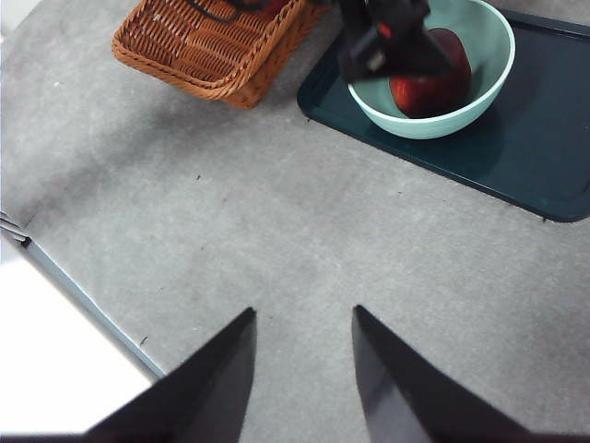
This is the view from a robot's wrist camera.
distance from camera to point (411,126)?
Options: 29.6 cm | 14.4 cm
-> 29.6 cm
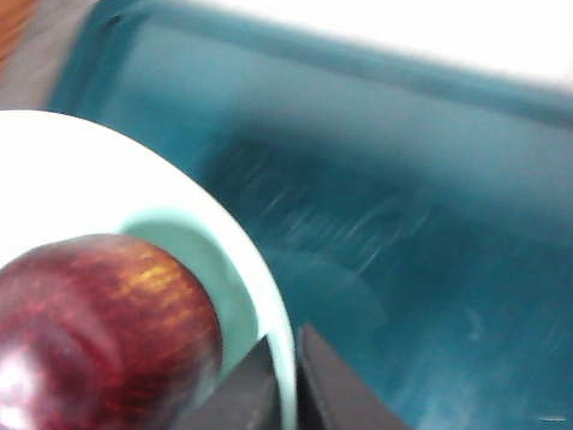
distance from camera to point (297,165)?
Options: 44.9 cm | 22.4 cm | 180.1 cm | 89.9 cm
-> 22.4 cm
